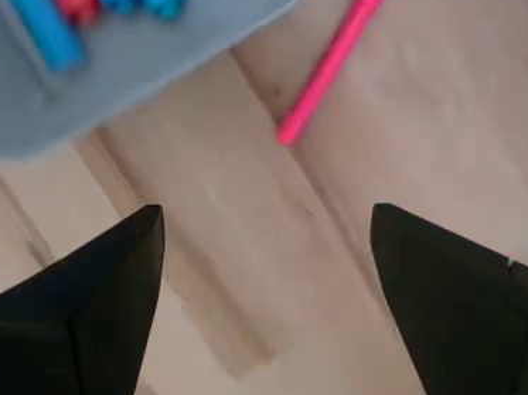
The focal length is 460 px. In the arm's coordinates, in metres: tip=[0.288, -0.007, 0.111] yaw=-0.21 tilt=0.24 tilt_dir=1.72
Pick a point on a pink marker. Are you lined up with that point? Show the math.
Pink marker: pixel (357, 16)
Spot straight below the gripper: (272, 156)
Gap right in the image: about 0.038 m
Gap up in the image: about 0.066 m
Image right, in the arm's axes = (cos(yaw), sin(yaw)) = (cos(-0.21), sin(-0.21)) = (0.978, -0.208)
Image up, in the arm's axes = (-sin(yaw), cos(yaw)) = (0.208, 0.978)
Move = gap right * image right + gap up * image up = 0.038 * (0.978, -0.208) + 0.066 * (0.208, 0.978) = (0.051, 0.057) m
Goal = tip + move = (0.288, -0.007) + (0.051, 0.057) = (0.339, 0.050) m
Length of the move = sqrt(0.051^2 + 0.057^2) = 0.076 m
Lined up (within 0.02 m)? 0.076 >= 0.02, so no
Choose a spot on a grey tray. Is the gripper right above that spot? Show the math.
Grey tray: pixel (197, 46)
Spot straight below the gripper: (272, 156)
Gap right in the image: about -0.036 m
Gap up in the image: about 0.054 m
Image right, in the arm's axes = (cos(yaw), sin(yaw)) = (cos(-0.21), sin(-0.21)) = (0.978, -0.208)
Image up, in the arm's axes = (-sin(yaw), cos(yaw)) = (0.208, 0.978)
Move = gap right * image right + gap up * image up = -0.036 * (0.978, -0.208) + 0.054 * (0.208, 0.978) = (-0.024, 0.060) m
Goal = tip + move = (0.288, -0.007) + (-0.024, 0.060) = (0.264, 0.053) m
Length of the move = sqrt((-0.024)^2 + 0.060^2) = 0.065 m
Lined up (within 0.02 m)? 0.065 >= 0.02, so no
